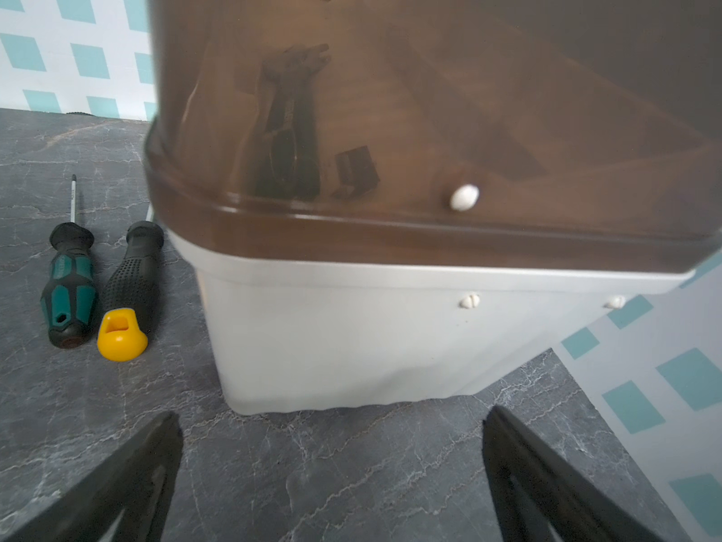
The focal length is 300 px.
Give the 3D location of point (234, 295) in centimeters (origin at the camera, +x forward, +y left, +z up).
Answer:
(8.7, 3.8, -0.7)

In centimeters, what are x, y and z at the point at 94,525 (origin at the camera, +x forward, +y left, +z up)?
(5.9, 5.6, -5.0)

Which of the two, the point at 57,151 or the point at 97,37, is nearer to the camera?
the point at 57,151

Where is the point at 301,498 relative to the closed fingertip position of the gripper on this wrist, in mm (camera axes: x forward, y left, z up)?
(57, 20, -58)

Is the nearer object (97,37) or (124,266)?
(124,266)

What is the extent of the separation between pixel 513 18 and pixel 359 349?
0.344 feet

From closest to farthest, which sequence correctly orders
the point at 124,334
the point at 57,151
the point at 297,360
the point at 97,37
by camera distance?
the point at 297,360
the point at 124,334
the point at 57,151
the point at 97,37

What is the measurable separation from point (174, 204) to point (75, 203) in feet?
0.795

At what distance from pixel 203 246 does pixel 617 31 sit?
0.334ft

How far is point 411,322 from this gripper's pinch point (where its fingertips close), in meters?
0.047

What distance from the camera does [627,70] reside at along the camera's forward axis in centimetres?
7.6

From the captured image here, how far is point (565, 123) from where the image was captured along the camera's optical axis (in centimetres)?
7.8

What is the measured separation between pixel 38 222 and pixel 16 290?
63 millimetres

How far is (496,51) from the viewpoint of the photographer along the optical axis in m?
0.066

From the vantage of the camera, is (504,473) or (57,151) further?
(57,151)

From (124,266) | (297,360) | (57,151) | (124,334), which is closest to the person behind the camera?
(297,360)

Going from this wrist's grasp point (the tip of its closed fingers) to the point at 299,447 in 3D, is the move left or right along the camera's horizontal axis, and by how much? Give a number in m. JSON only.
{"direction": "left", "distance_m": 0.024}

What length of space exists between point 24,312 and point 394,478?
239 millimetres

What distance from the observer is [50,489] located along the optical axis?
12.3cm

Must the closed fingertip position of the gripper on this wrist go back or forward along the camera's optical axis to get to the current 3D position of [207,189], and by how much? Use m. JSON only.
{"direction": "back", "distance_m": 0.030}

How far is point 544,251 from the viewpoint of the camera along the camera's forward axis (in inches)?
3.77

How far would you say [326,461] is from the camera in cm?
16.7

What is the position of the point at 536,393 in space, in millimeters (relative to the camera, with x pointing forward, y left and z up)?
(240, -126, -83)

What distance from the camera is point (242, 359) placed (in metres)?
0.116

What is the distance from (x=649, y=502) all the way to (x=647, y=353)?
0.095m

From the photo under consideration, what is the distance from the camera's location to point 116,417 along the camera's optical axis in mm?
147

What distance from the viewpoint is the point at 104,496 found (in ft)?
0.200
